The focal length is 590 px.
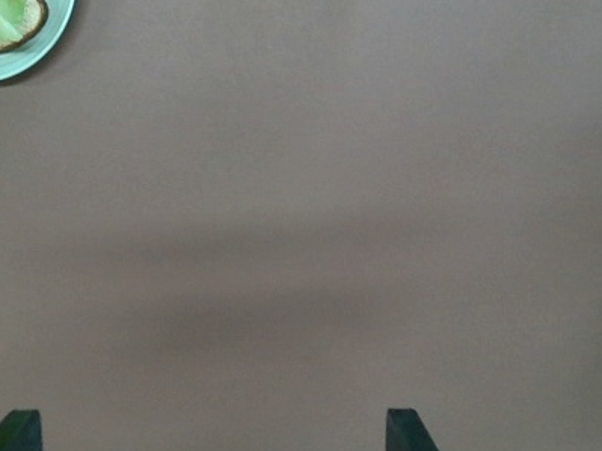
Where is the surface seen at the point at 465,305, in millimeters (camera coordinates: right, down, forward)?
(165, 81, 611)

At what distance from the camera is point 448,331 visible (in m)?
0.615

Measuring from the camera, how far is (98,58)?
53.1 cm

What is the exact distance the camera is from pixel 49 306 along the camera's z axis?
57.7cm

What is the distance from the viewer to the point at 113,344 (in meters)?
0.590

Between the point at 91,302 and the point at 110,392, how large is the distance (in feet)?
0.329

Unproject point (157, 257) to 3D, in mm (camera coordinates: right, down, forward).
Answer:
(-143, 31, 574)

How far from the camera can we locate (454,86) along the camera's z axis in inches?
22.17

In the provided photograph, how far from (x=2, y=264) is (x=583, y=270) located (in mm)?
584

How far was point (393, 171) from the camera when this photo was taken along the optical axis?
0.575m

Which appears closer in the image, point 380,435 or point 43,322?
point 43,322

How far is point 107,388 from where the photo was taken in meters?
0.600

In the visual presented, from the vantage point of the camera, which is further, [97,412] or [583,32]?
[97,412]

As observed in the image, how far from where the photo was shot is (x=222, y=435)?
0.621 m

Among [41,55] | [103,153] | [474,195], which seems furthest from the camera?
[474,195]

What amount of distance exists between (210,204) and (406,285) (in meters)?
0.213

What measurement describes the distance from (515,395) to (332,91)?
0.370m

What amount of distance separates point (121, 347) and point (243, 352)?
125 millimetres

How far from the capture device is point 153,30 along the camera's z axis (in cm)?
52.9

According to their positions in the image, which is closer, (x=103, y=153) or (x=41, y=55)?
(x=41, y=55)

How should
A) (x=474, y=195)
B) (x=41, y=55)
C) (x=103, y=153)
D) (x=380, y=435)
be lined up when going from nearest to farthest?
(x=41, y=55) < (x=103, y=153) < (x=474, y=195) < (x=380, y=435)

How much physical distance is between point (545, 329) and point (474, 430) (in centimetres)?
13.0

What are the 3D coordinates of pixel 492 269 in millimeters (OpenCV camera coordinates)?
(191, 43, 605)
